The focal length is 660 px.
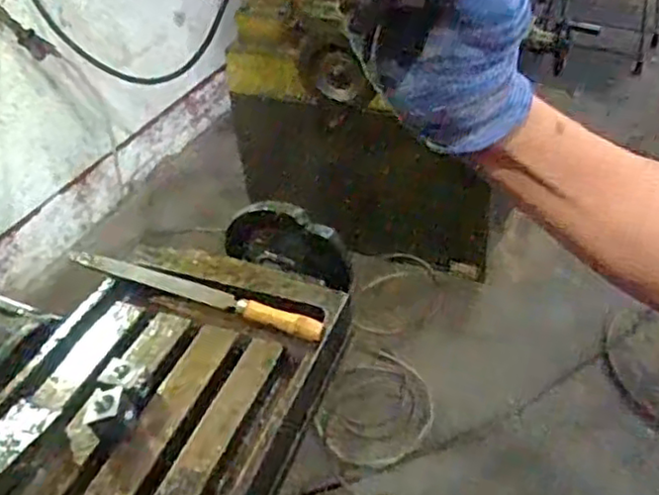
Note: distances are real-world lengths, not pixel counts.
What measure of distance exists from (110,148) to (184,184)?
45.4 cm

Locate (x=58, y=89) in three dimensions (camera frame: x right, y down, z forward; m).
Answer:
(-0.778, -0.459, 1.922)

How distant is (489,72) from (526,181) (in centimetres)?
8.0

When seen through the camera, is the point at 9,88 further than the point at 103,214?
No

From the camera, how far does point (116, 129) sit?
2.24 m

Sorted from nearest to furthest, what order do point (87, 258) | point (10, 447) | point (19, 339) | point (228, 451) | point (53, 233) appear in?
point (10, 447) < point (228, 451) < point (19, 339) < point (87, 258) < point (53, 233)

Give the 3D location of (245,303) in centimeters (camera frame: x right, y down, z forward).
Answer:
(-7.5, 4.9, 61.7)

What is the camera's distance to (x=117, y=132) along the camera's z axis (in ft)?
7.36

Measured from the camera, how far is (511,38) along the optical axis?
26.0 cm

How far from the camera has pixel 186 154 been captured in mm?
2487

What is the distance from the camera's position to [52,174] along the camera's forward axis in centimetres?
199.2

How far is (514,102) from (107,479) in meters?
0.41

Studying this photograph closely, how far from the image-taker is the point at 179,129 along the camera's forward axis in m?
2.53

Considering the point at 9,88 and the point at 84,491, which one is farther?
the point at 9,88

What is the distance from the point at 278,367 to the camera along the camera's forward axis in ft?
1.95

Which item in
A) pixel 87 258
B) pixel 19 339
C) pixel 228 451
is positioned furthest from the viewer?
pixel 87 258

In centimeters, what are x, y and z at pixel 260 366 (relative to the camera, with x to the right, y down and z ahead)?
(-5.7, 9.9, 57.8)

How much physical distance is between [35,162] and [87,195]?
256mm

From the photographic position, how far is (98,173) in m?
2.15

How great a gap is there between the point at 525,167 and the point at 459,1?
10.9cm

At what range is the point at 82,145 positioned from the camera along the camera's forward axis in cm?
205.5

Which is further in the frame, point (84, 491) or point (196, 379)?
point (196, 379)

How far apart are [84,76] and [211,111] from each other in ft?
2.25
